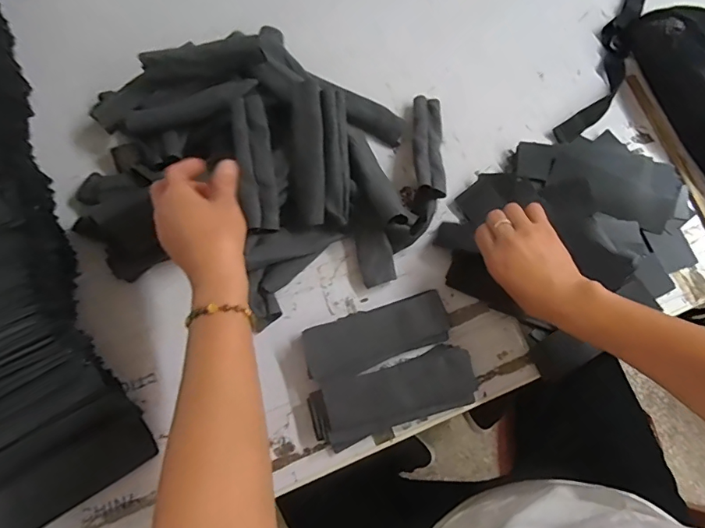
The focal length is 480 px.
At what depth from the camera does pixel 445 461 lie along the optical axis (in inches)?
46.32

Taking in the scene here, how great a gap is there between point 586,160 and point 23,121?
67.6cm

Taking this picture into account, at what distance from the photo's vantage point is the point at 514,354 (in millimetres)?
505

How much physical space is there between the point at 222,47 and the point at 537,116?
0.380 meters

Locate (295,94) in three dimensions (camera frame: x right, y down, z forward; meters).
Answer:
(-0.056, -0.178, 0.523)

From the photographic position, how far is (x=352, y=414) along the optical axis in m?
0.482

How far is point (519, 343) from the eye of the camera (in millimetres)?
507

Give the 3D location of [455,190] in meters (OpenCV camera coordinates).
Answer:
(0.129, -0.091, 0.584)

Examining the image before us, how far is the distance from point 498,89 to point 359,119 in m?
0.190

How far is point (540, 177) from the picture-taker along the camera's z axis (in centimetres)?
55.0

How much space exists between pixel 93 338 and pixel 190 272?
0.194m

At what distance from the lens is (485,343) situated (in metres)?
0.515

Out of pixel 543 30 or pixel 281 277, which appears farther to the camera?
pixel 543 30

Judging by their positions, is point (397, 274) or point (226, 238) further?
point (397, 274)

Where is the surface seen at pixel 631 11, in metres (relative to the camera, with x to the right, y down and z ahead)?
(0.397, -0.361, 0.635)

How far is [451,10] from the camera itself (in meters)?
0.667

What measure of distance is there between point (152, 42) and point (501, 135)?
46.6 cm

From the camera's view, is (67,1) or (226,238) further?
(67,1)

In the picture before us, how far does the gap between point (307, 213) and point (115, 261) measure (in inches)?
8.32

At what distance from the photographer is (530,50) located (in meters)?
0.632

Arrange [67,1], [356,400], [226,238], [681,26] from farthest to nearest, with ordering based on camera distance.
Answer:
1. [67,1]
2. [681,26]
3. [356,400]
4. [226,238]

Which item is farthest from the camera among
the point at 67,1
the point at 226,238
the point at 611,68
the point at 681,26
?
the point at 67,1

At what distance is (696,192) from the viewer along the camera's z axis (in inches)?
21.29
